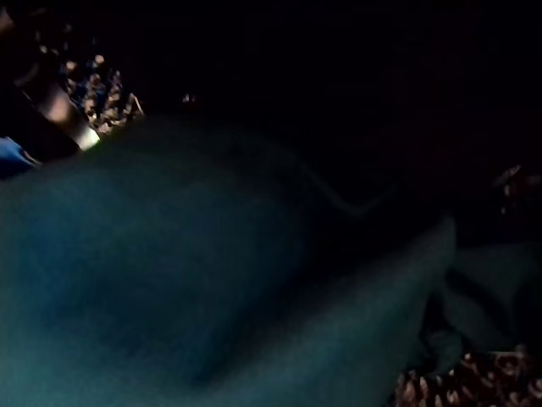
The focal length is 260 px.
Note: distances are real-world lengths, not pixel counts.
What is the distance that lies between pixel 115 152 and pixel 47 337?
41 mm

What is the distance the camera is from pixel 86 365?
0.050 m

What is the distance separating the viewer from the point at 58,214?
0.052 m

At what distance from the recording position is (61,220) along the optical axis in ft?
0.169

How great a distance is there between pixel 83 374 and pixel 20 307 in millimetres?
18

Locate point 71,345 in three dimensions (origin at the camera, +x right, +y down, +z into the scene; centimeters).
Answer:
(-4.1, 2.6, 5.1)

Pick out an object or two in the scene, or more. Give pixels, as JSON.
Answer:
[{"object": "teal garment", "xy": [170, 279]}]

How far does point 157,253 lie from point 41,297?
2.1 cm

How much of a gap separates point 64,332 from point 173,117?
5.5 centimetres

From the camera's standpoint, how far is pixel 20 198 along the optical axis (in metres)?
0.052

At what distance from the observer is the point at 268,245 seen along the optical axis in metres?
0.062

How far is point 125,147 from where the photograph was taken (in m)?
0.063

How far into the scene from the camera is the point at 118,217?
5.3 centimetres

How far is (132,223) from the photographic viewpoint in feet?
0.175

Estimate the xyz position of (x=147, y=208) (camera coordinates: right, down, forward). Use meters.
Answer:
(-0.028, -0.001, 0.055)
